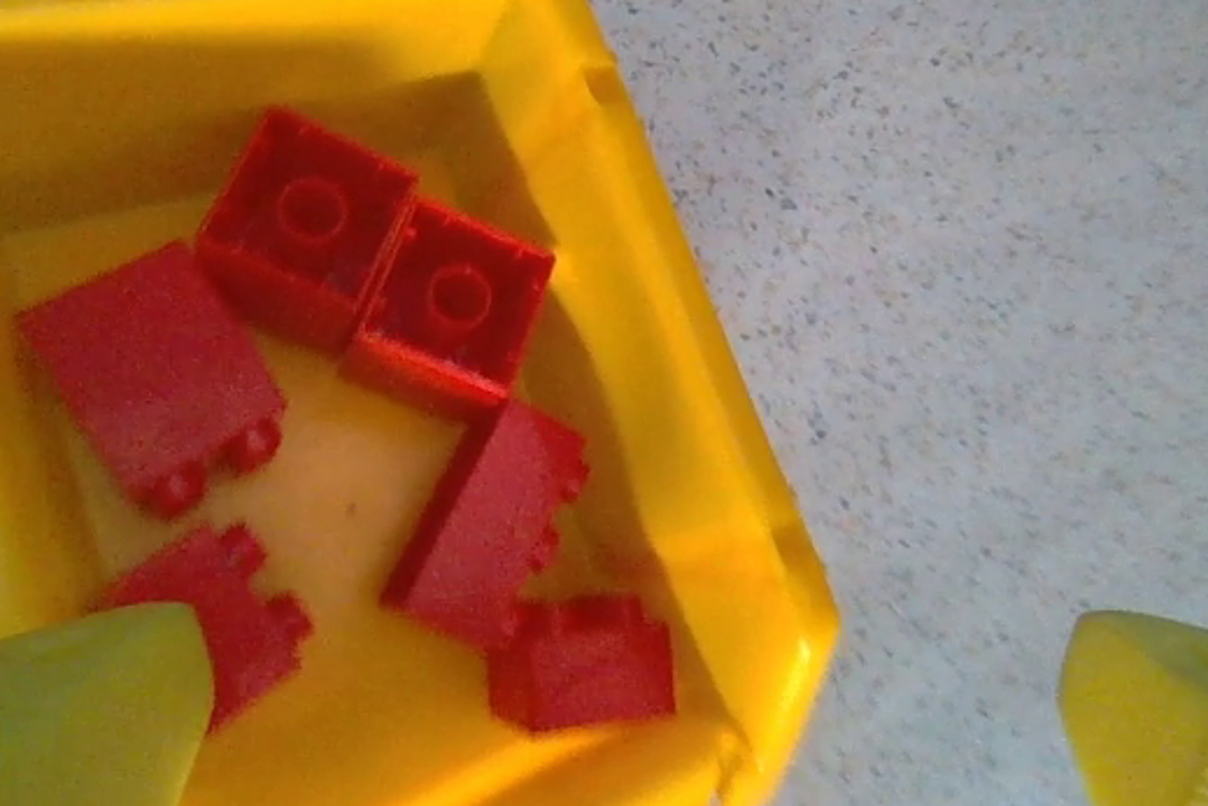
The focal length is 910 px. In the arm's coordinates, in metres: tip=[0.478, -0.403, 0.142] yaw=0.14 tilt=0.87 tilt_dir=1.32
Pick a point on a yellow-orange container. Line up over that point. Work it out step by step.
Yellow-orange container: pixel (666, 324)
Where the gripper would land: (435, 636)
Error right in the image: about 0.028 m
Error up in the image: about 0.053 m
Image right, in the arm's axes = (cos(yaw), sin(yaw)) = (cos(0.14), sin(0.14)) = (0.990, 0.140)
Image up, in the arm's axes = (-sin(yaw), cos(yaw)) = (-0.140, 0.990)
Move = error right * image right + error up * image up = 0.028 * (0.990, 0.140) + 0.053 * (-0.140, 0.990) = (0.020, 0.056) m
Goal = tip + move = (0.478, -0.403) + (0.020, 0.056) = (0.498, -0.347) m
Length of the move = sqrt(0.020^2 + 0.056^2) = 0.059 m
Lined up already (within 0.02 m)? 0.059 >= 0.02, so no
